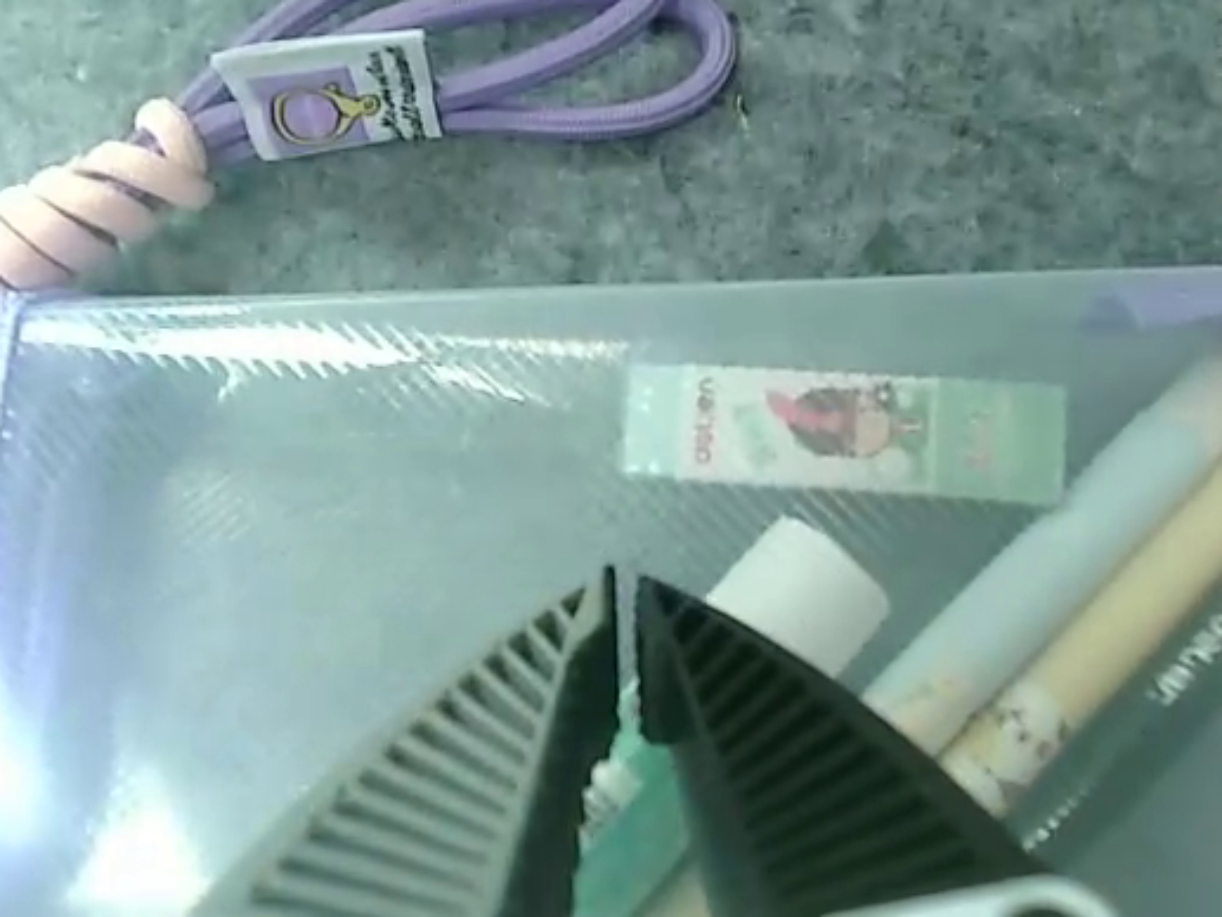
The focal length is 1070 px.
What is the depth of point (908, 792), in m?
0.092
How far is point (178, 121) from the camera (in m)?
0.160
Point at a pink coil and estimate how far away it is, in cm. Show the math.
Pixel: (69, 211)
Endpoints: (45, 169), (103, 269)
Apparent size = √((103 - 45)² + (269 - 169)²) = 116 px
Actual size ≈ 1.6 cm
Distance = focal length · actual size / apparent size = 1070 · 1.6 / 116 = 14.8 cm
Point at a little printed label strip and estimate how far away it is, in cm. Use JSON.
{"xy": [842, 431], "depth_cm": 16.0}
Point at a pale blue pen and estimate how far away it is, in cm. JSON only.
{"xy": [1086, 542], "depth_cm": 14.5}
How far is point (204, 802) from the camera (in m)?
0.147
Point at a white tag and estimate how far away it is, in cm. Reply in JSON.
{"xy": [332, 93], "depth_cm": 16.8}
